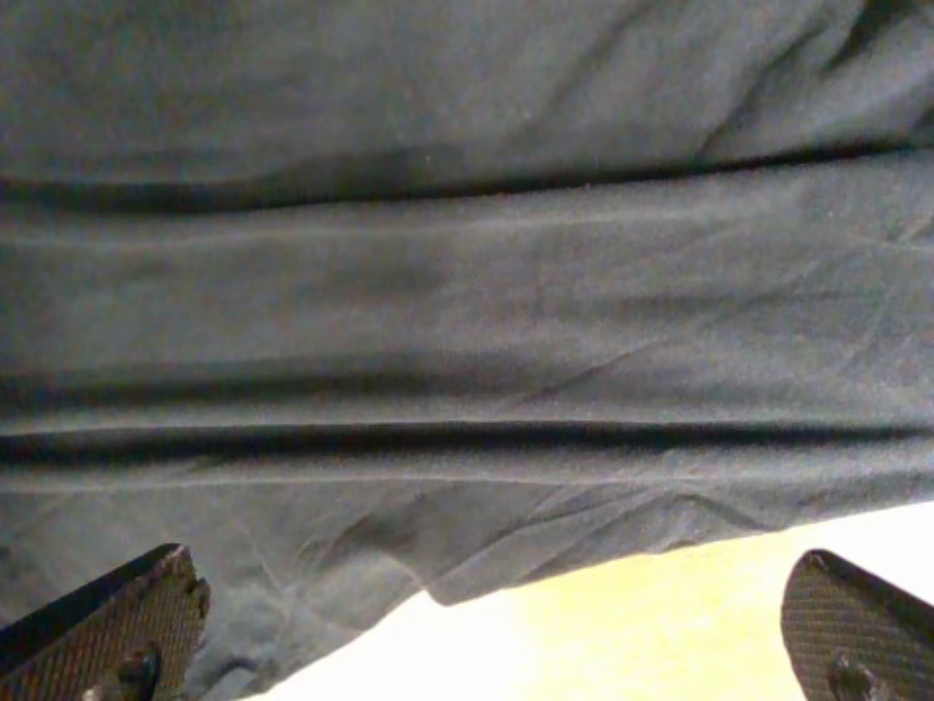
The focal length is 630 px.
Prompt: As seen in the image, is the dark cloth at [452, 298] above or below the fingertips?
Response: Above.

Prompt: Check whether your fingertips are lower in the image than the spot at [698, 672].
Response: No.

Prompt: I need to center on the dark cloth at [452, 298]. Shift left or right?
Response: left

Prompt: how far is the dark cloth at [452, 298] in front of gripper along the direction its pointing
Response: 5.7 in forward.

